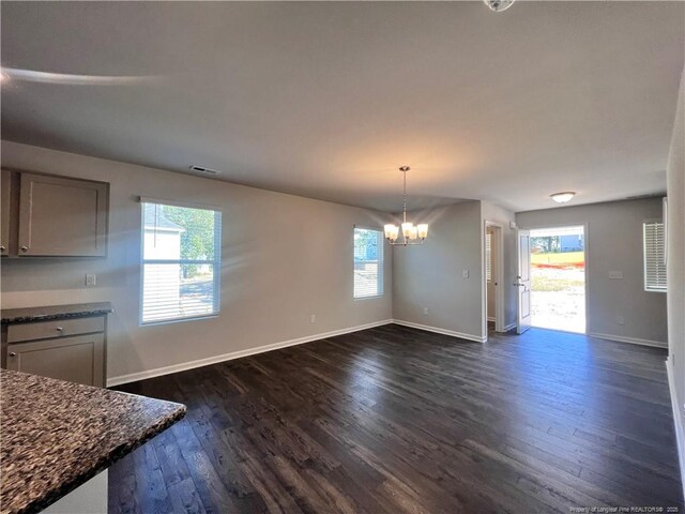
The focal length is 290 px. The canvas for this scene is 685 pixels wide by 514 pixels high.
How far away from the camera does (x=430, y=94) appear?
186 cm

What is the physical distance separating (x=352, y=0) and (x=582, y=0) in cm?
95

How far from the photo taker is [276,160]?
9.98 feet

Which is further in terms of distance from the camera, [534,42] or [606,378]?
[606,378]

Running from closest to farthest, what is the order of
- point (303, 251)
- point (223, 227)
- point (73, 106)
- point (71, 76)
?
1. point (71, 76)
2. point (73, 106)
3. point (223, 227)
4. point (303, 251)

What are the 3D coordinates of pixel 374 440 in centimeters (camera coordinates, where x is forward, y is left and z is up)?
(223, -24, -141)

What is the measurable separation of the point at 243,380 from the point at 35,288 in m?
2.15

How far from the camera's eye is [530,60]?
1549mm

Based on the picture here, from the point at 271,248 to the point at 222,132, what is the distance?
2179mm

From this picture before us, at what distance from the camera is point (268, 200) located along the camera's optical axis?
4.36 m

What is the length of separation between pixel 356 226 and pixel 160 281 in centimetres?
340

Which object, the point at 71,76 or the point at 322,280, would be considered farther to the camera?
the point at 322,280

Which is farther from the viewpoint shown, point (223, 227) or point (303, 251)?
point (303, 251)

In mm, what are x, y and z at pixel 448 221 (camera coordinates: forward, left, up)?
(5359, -1961, 660)

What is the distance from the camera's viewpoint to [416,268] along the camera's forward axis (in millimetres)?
5879

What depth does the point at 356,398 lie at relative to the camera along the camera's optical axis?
2.90 m

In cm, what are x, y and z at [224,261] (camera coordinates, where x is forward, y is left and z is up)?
(391, 159, -6)

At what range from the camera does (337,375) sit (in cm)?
347

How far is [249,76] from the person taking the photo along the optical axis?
1.70 meters

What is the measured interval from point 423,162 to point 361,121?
44.8 inches

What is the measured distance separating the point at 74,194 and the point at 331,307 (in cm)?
372

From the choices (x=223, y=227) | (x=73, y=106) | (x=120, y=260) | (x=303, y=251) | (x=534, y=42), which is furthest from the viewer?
(x=303, y=251)

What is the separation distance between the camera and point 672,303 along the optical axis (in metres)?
3.00
